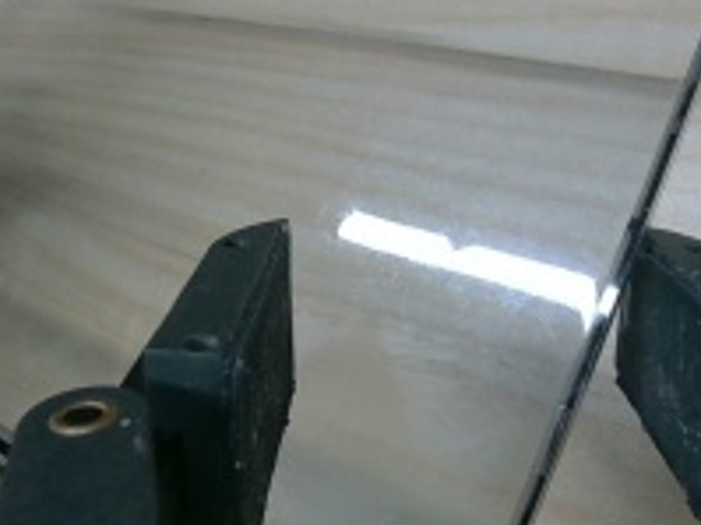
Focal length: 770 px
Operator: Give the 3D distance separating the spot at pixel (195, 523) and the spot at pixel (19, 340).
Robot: Approx. 0.138 meters.
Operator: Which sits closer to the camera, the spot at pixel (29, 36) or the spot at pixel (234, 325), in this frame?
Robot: The spot at pixel (234, 325).
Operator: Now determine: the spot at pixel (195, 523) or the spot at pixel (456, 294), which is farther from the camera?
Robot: The spot at pixel (456, 294).
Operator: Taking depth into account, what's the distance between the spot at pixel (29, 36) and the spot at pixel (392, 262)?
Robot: Approx. 0.166 meters.
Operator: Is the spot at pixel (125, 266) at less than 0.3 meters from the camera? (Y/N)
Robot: Y.
